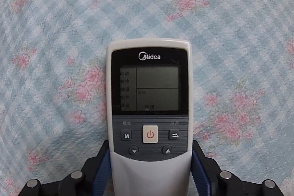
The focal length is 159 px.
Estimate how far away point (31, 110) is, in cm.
11.8
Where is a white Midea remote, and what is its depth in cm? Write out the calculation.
Pixel: (149, 129)
Edges: (108, 135), (192, 133)
Size in the image = √((192 - 108)² + (135 - 133)²) = 84 px
Physical size ≈ 5.5 cm
Depth = focal length × physical size / size in the image = 159 × 5.5 / 84 = 10.4 cm
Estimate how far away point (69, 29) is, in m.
0.112
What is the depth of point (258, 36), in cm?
10.6
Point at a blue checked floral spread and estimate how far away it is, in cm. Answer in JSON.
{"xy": [46, 31], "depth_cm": 11.3}
